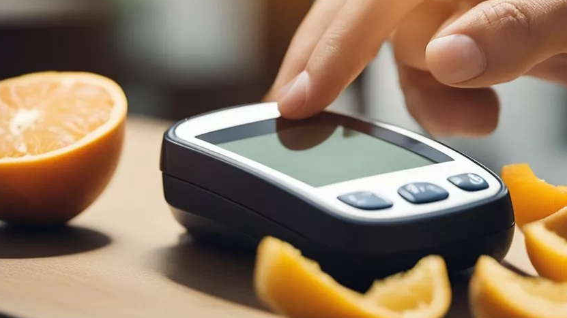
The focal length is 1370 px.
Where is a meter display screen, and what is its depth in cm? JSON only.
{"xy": [323, 149], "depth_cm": 36.0}
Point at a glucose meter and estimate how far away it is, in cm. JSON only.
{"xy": [333, 189], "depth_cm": 32.6}
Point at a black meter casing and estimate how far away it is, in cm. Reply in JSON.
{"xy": [316, 227], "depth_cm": 31.7}
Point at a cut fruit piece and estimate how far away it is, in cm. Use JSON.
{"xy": [564, 314], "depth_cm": 27.6}
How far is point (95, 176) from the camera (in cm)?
38.2
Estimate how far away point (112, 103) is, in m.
0.398
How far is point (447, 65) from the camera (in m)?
0.374
